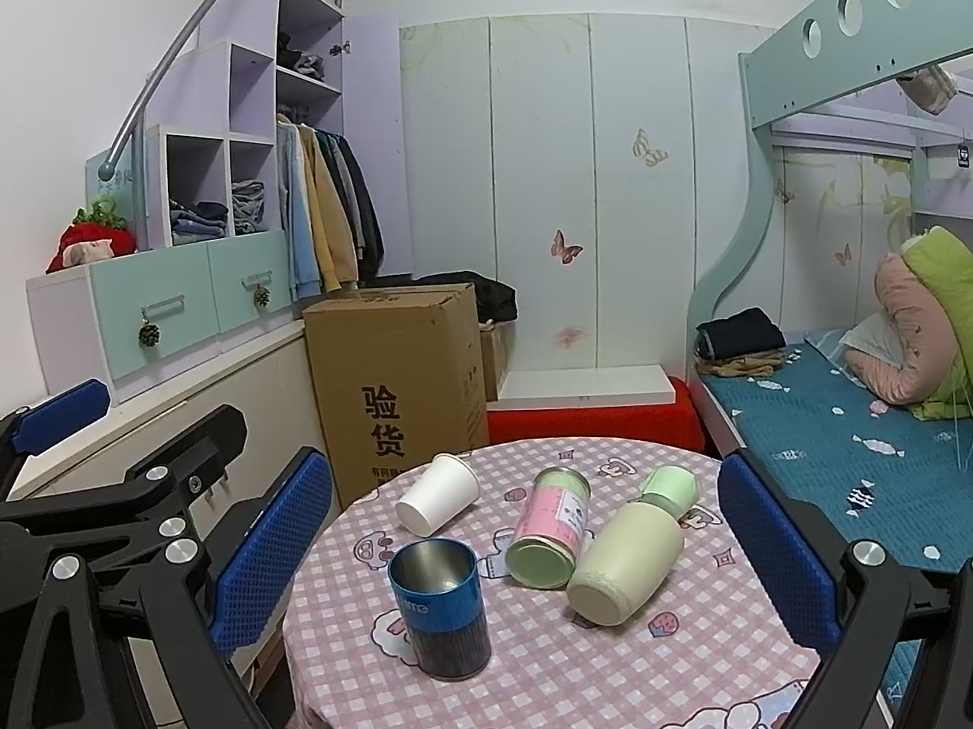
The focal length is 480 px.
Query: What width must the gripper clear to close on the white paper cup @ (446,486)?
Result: 5.8 cm
